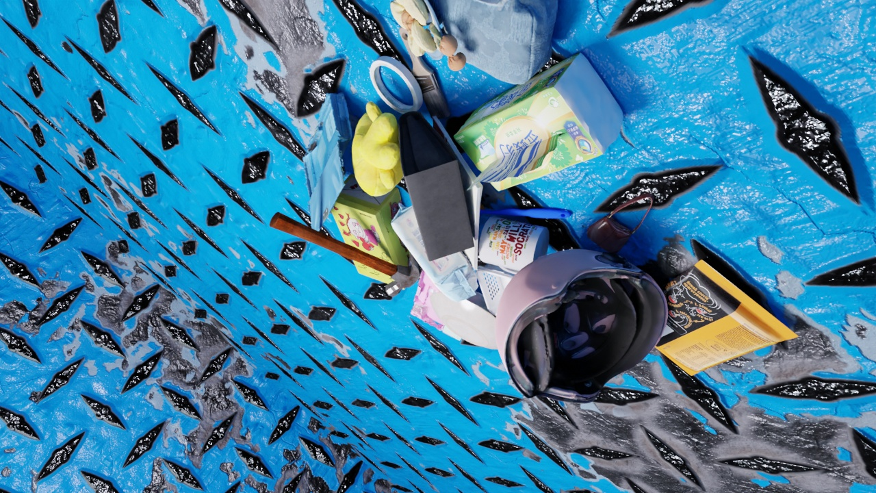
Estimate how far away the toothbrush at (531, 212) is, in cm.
97.9
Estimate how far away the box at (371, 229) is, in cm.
121.1
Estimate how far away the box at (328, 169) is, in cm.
108.0
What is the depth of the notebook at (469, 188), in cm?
96.2
